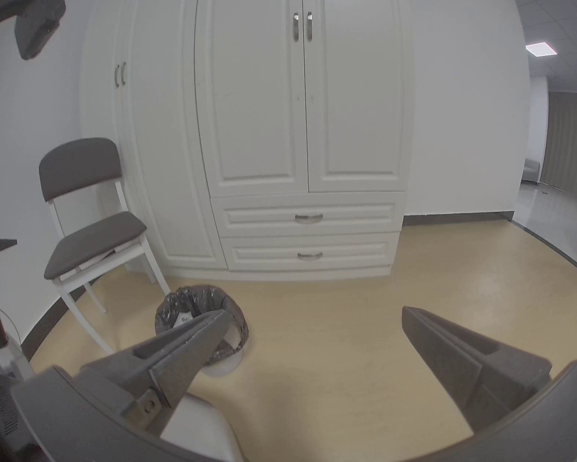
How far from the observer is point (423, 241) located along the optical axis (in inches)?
43.25

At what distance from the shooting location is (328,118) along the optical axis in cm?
56.9

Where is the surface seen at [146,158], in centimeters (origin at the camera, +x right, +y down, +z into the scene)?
(-62.2, -29.6, 68.6)

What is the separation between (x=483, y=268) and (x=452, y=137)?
0.912 m

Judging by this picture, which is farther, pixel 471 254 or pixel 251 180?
pixel 471 254

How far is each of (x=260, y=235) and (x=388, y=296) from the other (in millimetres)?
623

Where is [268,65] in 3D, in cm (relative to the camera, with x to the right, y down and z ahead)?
(-8.3, -54.5, 50.0)

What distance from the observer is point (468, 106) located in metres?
0.806

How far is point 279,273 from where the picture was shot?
91.3 cm

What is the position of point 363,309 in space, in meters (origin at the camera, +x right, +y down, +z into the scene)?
(0.307, 0.332, 0.726)

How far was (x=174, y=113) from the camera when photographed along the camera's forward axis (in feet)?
1.946

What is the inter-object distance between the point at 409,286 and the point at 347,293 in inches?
12.27

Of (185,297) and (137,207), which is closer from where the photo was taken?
(185,297)

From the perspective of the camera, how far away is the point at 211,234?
830mm

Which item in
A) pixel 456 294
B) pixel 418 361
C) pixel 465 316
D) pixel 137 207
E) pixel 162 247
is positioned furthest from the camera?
pixel 162 247

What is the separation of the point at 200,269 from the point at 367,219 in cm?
84.5

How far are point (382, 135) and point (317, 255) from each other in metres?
0.555

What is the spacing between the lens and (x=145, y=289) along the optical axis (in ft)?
2.996

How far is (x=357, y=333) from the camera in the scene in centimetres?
63.3

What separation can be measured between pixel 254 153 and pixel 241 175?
9.7 cm

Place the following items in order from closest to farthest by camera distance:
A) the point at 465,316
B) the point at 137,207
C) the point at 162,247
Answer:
the point at 465,316 < the point at 137,207 < the point at 162,247

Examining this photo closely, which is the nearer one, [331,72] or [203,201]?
[331,72]

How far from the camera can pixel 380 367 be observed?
49.7 cm
